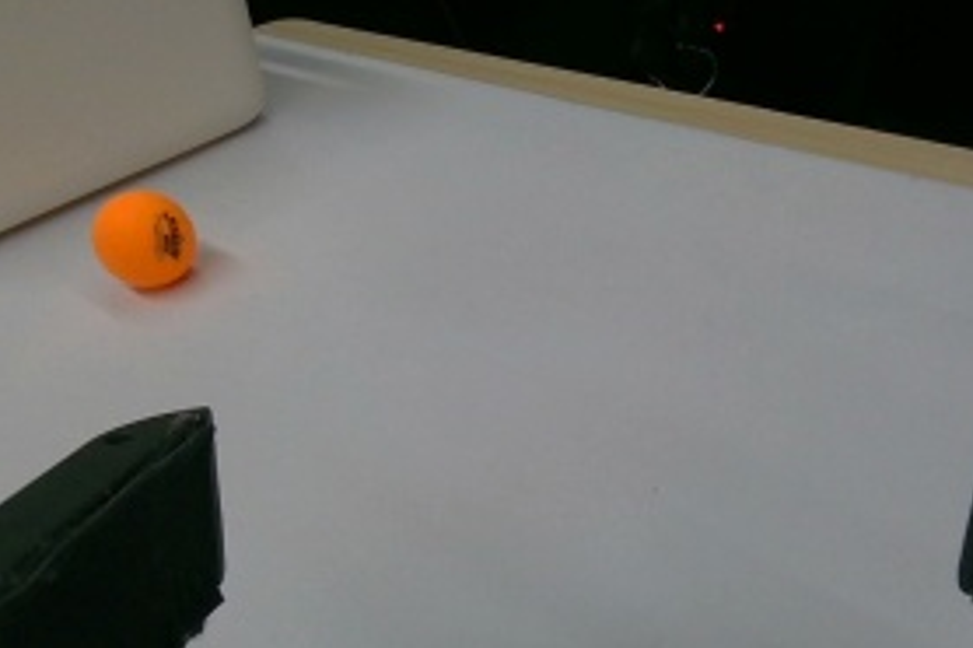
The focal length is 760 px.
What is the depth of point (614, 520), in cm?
21.9
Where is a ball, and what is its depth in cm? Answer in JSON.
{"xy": [145, 239], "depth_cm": 30.7}
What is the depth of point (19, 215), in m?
0.369
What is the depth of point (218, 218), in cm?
37.5
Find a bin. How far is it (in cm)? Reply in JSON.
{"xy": [1, 96], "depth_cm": 34.3}
